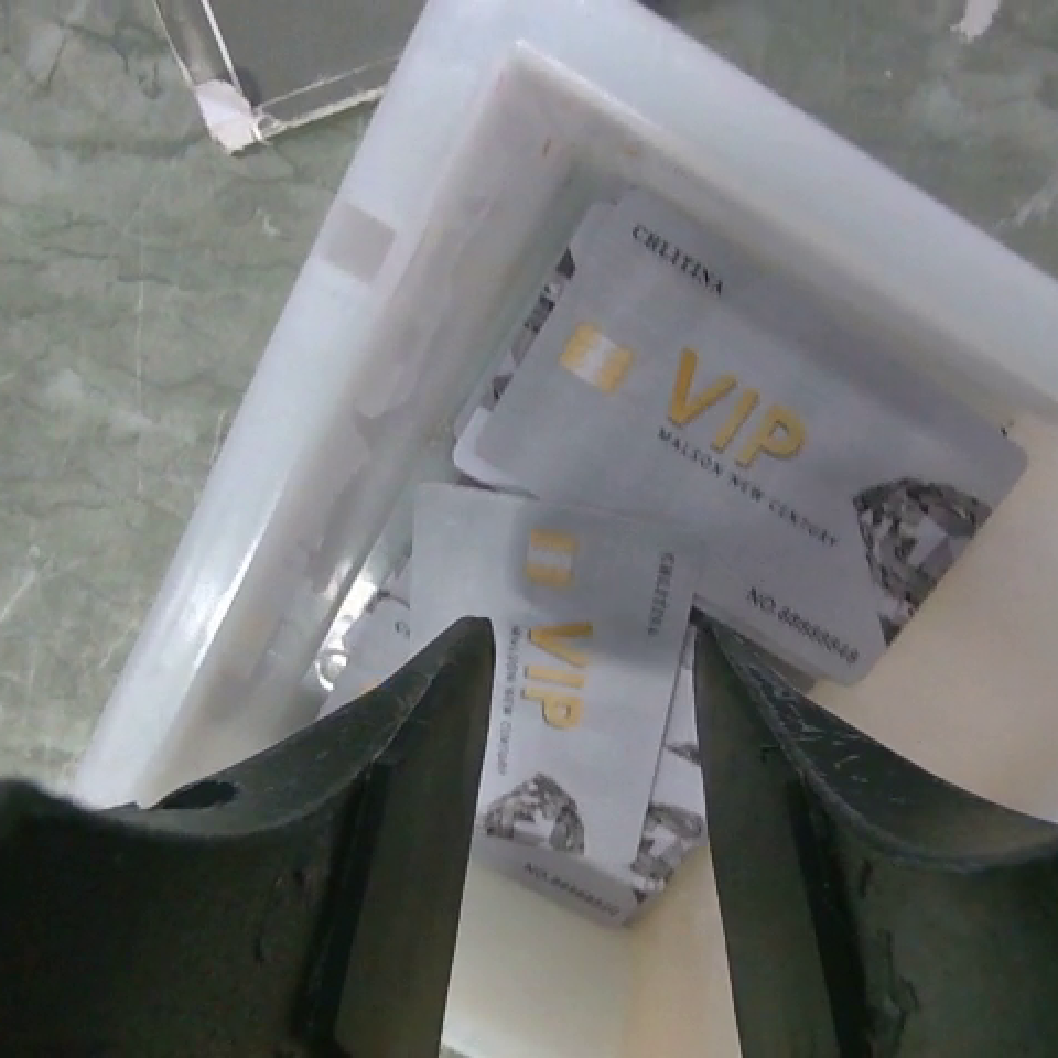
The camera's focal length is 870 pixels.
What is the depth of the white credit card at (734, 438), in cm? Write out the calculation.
Actual span ~ 8.5 cm
Endpoints: (549, 319), (942, 572)
Apparent span = sqrt((942 - 549)**2 + (572 - 319)**2) = 467 px
Depth = focal length * actual span / apparent span = 870 * 8.5 / 467 = 15.8 cm
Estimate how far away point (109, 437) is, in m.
0.185
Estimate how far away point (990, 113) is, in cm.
15.6
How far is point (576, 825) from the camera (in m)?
0.187
